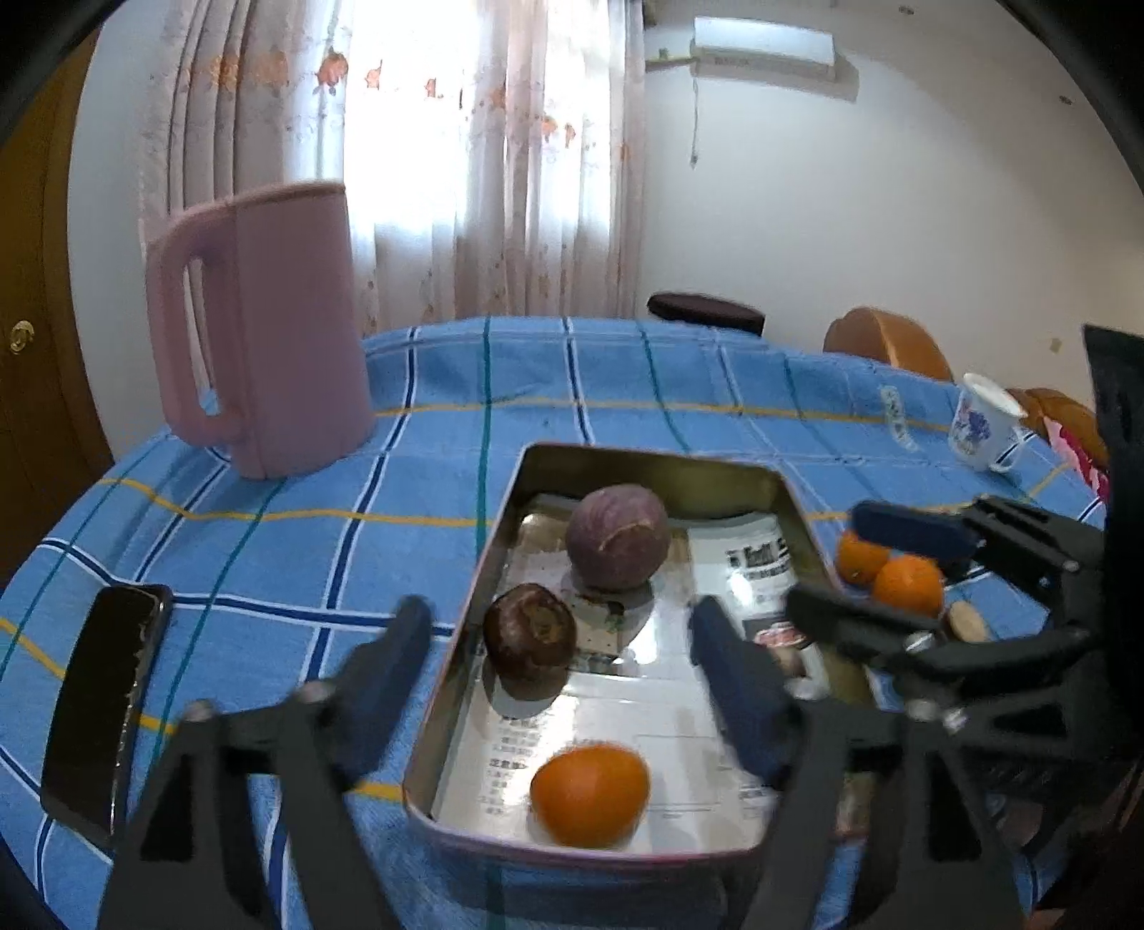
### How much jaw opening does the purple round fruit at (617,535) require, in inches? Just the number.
1.9

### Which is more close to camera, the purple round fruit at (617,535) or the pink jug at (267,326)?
purple round fruit

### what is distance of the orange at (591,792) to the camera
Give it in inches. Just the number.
4.0

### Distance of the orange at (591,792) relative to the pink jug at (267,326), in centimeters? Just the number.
31.4

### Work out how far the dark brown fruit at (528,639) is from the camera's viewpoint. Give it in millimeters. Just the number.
154

